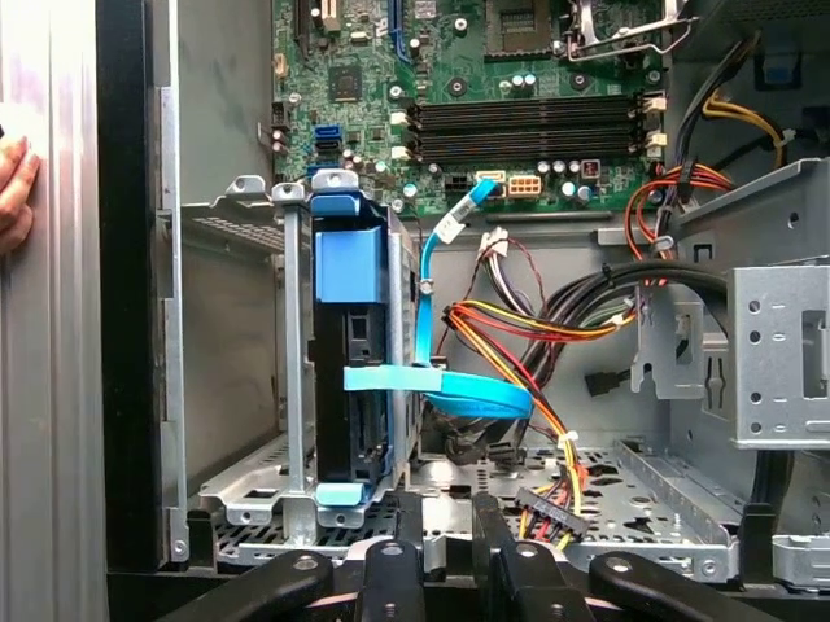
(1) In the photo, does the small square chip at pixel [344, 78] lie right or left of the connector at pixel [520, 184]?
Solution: left
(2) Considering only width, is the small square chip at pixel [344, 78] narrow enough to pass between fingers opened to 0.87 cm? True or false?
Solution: false
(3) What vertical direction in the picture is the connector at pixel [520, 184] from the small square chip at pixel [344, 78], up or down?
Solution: down
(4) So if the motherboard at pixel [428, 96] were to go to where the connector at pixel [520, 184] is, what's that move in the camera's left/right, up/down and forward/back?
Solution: 5.6 cm right, 5.9 cm down, 1.2 cm back
